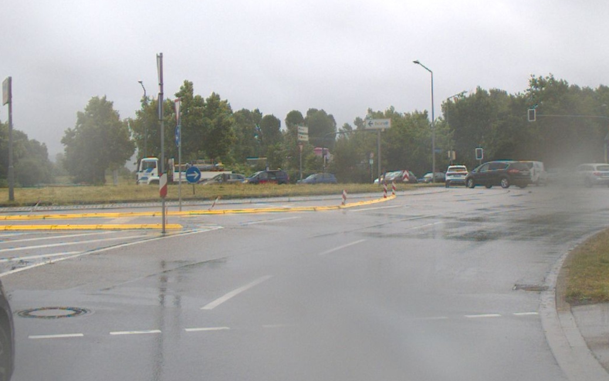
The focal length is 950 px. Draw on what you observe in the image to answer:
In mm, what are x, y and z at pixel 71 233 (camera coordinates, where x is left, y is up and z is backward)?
(5037, -885, -20629)

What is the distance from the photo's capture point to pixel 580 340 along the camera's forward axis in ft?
27.6

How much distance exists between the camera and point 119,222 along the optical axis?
2390 centimetres

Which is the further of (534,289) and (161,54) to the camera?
(161,54)

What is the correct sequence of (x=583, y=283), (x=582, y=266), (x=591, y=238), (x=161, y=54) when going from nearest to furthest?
(x=583, y=283) < (x=582, y=266) < (x=591, y=238) < (x=161, y=54)

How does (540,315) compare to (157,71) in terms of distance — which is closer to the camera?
(540,315)

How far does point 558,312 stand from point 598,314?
0.42 metres

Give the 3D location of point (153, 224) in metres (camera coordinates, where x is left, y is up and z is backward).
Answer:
(3.44, -0.74, -21.73)

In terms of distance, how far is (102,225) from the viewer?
71.0 ft

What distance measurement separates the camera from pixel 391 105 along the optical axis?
45.1m

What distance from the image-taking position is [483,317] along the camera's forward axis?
9.52 meters

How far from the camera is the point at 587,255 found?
1426 centimetres

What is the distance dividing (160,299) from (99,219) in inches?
210

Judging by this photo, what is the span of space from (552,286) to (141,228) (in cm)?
1170

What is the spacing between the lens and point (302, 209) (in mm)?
28655

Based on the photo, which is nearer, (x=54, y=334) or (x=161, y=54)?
(x=54, y=334)

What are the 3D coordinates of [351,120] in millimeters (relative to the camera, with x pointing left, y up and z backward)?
(-2257, 3196, -45328)

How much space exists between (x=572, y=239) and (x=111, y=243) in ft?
27.6

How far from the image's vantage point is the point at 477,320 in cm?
945

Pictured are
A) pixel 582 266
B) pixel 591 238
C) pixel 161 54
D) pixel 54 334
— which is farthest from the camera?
pixel 161 54

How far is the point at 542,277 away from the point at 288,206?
18318 mm

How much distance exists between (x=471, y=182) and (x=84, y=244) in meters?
45.2

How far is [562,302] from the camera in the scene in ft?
34.1
